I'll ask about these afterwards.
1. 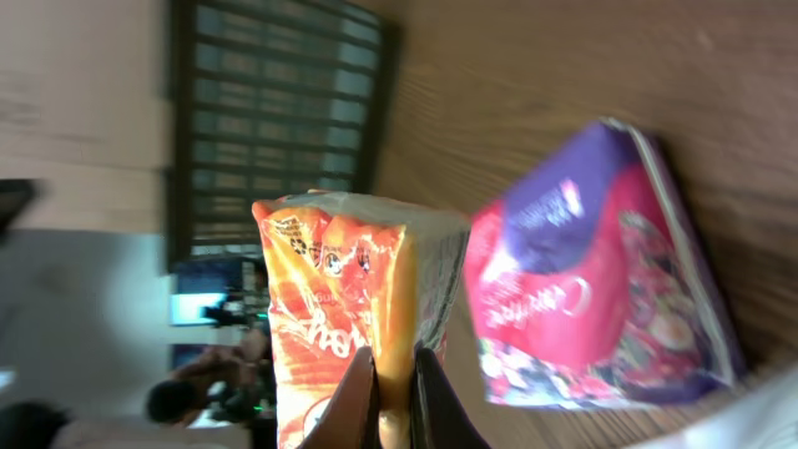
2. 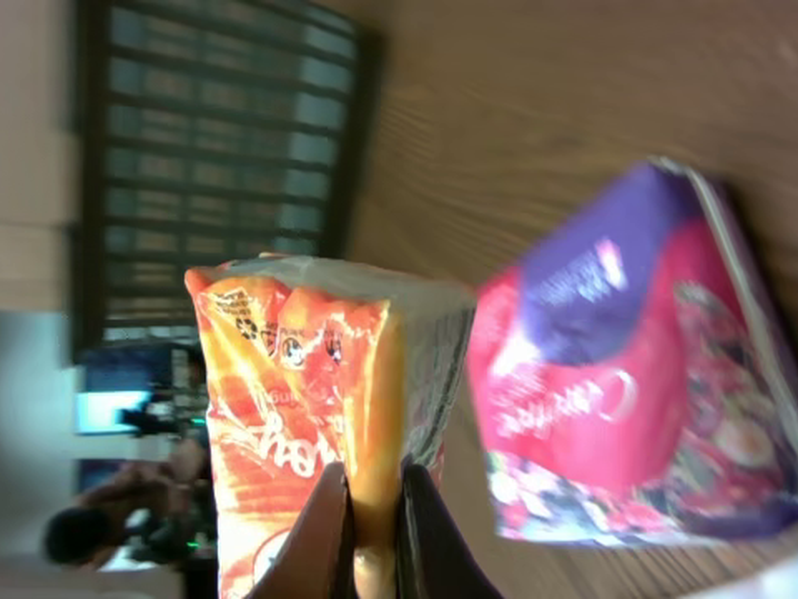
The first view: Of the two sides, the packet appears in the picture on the right.
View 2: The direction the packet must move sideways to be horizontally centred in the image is left.
